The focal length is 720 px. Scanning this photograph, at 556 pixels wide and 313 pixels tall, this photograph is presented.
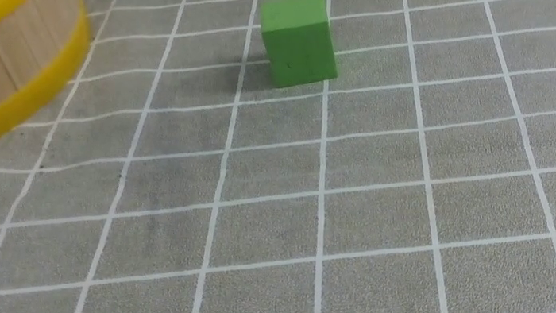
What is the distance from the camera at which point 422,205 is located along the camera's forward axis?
31.3 centimetres

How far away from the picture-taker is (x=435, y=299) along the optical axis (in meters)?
0.271

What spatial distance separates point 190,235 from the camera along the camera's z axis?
32.9 cm

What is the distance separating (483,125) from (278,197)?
107mm

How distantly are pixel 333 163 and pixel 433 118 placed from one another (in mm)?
57

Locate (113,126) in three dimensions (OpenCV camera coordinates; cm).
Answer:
(-8.7, -1.6, 40.9)

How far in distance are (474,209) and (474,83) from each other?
98 mm

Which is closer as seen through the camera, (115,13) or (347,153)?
(347,153)

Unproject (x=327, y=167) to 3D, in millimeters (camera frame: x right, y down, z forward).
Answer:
(24, 5, 347)

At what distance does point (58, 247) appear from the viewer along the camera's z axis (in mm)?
341

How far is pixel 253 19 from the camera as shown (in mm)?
478

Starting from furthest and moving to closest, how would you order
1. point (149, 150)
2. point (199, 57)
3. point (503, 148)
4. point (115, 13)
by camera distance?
point (115, 13) > point (199, 57) > point (149, 150) > point (503, 148)

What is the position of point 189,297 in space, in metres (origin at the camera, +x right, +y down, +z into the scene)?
(-0.036, 0.058, 0.299)

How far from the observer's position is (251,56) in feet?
1.458

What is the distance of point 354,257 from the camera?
297mm

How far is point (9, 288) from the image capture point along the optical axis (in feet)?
1.069

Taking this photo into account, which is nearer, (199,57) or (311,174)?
(311,174)

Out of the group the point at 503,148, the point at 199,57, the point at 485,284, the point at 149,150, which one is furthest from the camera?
the point at 199,57

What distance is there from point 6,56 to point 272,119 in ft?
0.479

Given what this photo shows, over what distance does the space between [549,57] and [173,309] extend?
238 mm

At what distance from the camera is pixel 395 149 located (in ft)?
1.139

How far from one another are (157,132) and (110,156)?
2.7 cm
